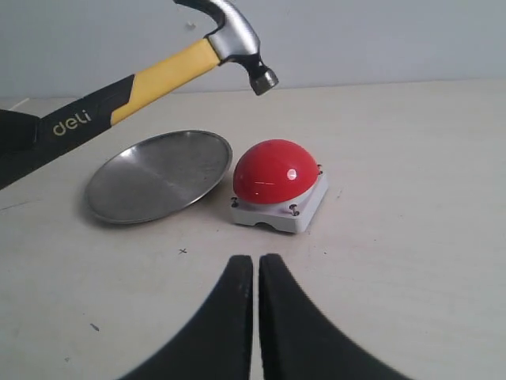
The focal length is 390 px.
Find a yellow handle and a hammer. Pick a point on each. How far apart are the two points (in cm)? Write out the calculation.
Yellow handle: pixel (153, 82), depth: about 30.0 cm
Hammer: pixel (71, 131), depth: about 28.9 cm
Gap across the image: about 6.9 cm
Depth gap = 30.0 - 28.9 = 1.1 cm
Distance = sqrt(gap across the image^2 + depth gap^2) = sqrt(6.9^2 + 1.1^2) = 7.0 cm
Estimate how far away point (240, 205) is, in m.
0.413
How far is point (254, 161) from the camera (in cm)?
39.6
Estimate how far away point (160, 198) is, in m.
0.506
